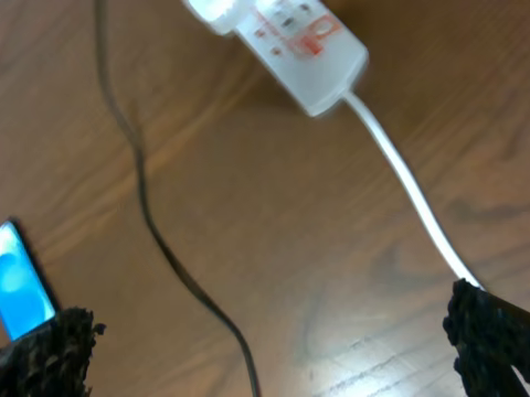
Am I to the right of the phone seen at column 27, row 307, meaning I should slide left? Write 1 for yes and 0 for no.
1
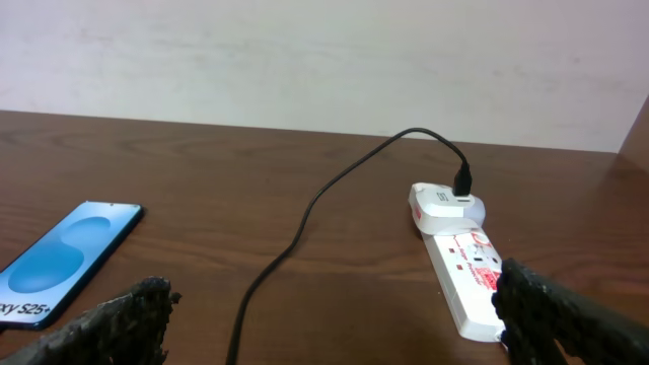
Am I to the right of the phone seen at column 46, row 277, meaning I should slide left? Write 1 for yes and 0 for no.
1
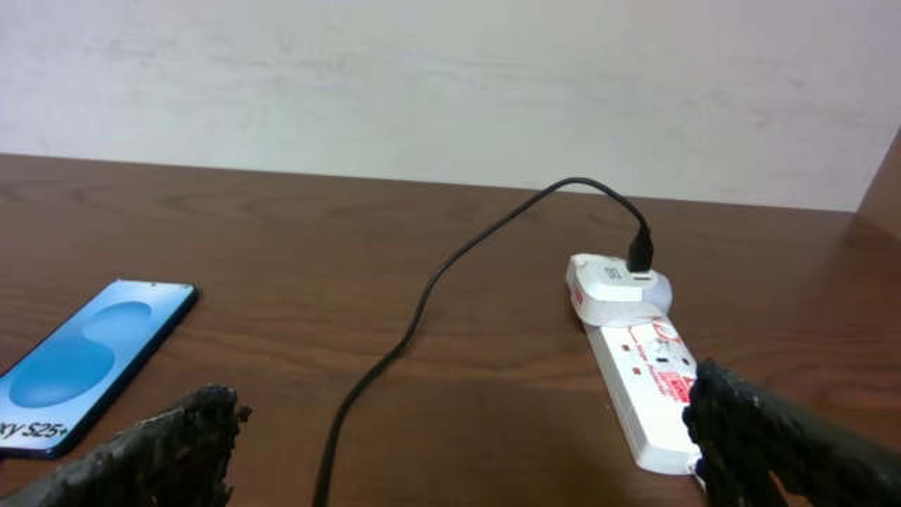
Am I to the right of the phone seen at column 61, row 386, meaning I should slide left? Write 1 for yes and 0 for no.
1
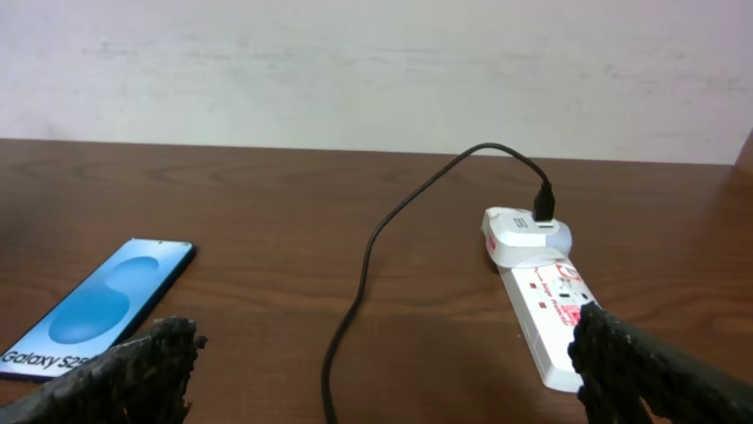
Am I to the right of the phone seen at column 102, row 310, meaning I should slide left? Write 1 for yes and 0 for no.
1
